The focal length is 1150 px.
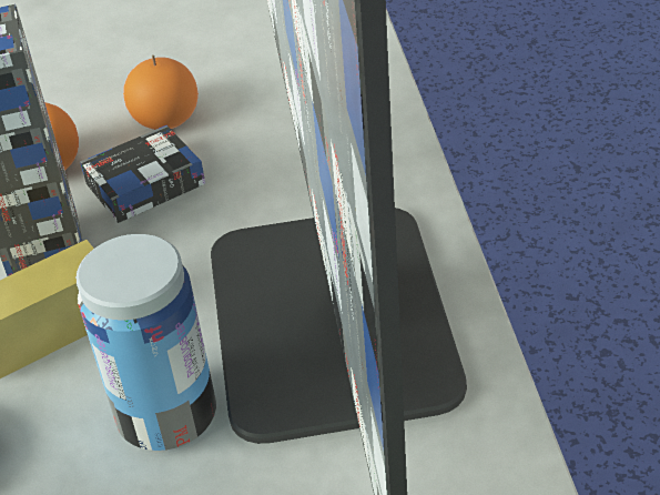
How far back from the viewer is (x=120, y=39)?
3.920 feet

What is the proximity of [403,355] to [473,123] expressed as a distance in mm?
1560

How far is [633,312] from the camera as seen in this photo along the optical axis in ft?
6.302

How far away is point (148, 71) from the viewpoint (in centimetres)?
103.4

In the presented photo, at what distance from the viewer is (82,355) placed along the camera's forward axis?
867 mm

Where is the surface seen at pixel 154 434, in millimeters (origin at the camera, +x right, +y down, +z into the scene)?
(-119, 126, 776)

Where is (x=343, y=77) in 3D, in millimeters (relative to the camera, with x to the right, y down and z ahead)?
(5, -65, 439)

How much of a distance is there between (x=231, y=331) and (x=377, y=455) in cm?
31.8

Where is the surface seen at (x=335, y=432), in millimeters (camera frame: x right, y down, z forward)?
(4, 128, 793)

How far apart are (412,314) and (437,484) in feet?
0.483

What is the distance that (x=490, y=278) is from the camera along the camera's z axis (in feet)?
2.941

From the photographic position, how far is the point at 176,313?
71.8 centimetres

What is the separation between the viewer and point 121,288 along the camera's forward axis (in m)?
0.707

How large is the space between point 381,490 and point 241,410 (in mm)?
246

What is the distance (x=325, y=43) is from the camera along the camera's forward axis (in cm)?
49.4

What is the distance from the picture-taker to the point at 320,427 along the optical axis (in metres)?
0.789
